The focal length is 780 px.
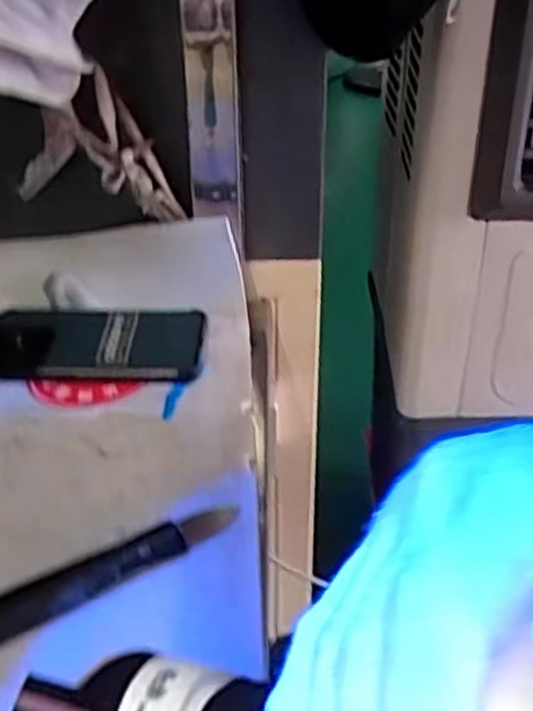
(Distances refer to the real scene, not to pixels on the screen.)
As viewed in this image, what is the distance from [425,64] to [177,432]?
433mm

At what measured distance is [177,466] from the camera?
21.47 inches

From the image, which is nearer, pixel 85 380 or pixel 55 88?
pixel 55 88

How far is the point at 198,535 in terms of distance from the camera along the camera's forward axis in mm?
494

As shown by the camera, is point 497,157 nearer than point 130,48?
No

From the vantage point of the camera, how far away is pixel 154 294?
0.651 m

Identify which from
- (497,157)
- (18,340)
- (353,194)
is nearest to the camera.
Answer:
(18,340)

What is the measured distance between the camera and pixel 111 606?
0.460 metres

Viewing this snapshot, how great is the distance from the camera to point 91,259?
0.671m

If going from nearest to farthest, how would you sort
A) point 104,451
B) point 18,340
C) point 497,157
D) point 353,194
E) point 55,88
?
point 55,88, point 104,451, point 18,340, point 497,157, point 353,194

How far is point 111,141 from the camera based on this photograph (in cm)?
55.3

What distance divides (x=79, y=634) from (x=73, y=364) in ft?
0.743

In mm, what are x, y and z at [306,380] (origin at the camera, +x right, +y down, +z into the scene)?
(40, 22, 782)

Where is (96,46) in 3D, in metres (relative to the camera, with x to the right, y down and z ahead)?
(-0.139, -0.254, 0.626)

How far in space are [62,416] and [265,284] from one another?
0.226 m

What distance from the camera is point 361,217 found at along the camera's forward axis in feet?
3.844

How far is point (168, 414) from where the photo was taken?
581 mm

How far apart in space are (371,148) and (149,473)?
70.4 cm

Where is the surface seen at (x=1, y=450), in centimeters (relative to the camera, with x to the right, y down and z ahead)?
(-17.8, 6.1, 55.6)

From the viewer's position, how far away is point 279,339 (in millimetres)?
752

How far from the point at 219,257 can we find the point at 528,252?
1.191ft

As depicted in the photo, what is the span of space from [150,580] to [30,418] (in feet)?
0.533
